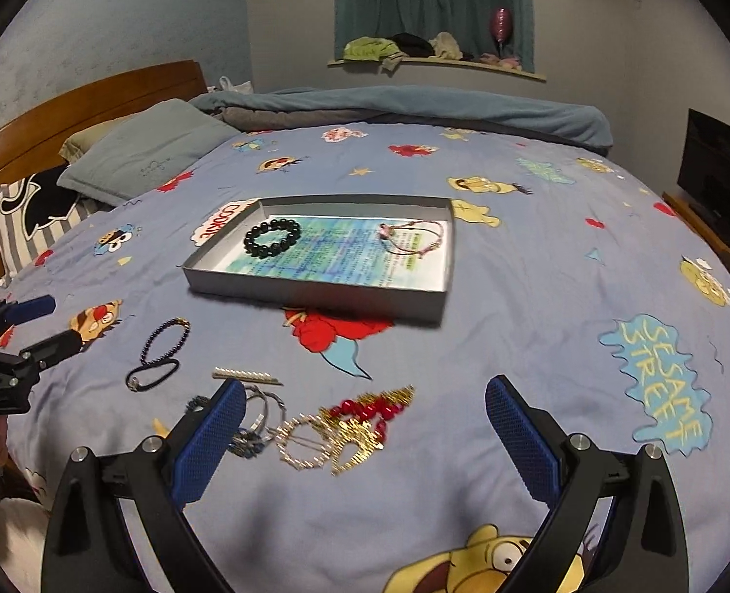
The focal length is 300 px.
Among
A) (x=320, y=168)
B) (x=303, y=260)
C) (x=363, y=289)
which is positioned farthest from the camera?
(x=320, y=168)

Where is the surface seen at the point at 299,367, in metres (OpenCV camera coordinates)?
(-0.052, 0.056, 0.228)

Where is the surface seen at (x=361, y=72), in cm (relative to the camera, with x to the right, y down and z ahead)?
(-2.0, -166.7, 177.0)

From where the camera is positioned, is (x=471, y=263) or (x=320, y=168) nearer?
(x=471, y=263)

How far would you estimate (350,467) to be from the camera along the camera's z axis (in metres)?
0.160

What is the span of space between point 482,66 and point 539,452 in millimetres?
2385

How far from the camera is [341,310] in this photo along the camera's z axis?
270 mm

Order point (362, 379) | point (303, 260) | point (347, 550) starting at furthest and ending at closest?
1. point (303, 260)
2. point (362, 379)
3. point (347, 550)

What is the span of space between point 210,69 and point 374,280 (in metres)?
2.124

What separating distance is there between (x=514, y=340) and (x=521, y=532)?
155 mm

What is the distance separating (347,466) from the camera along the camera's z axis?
16.1cm

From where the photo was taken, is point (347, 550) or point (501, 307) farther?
point (501, 307)

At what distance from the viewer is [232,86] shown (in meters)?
1.551

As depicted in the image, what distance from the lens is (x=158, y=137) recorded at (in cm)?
77.2

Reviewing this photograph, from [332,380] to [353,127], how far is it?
3.251 ft

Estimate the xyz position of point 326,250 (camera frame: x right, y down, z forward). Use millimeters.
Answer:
(-47, -56, 360)

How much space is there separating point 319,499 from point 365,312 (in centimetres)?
16.0

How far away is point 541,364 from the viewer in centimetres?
20.4

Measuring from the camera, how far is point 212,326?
275 millimetres

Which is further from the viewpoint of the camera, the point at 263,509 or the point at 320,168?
the point at 320,168

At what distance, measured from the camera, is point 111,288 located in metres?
0.341

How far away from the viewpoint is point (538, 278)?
287 mm

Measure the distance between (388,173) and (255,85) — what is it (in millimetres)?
2251
